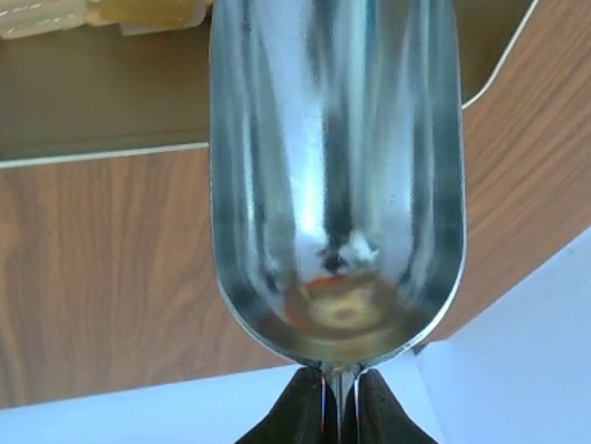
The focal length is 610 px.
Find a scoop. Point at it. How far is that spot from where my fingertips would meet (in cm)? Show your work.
Where the fingertips would meet: at (341, 368), depth ≈ 14.9 cm
Scoop: at (340, 228), depth ≈ 11.5 cm
Ahead = object depth - fingertip depth = 11.5 - 14.9 = -3.4 cm
Right of the fingertips ≈ 0.0 cm
Down from the fingertips ≈ -3.1 cm
Total distance = sqrt(ahead^2 + right^2 + down^2) = sqrt((-3.4)^2 + 0.0^2 + (-3.1)^2) = 4.6 cm
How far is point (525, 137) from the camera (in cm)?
35.2
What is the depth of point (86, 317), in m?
0.39
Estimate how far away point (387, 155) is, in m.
0.11
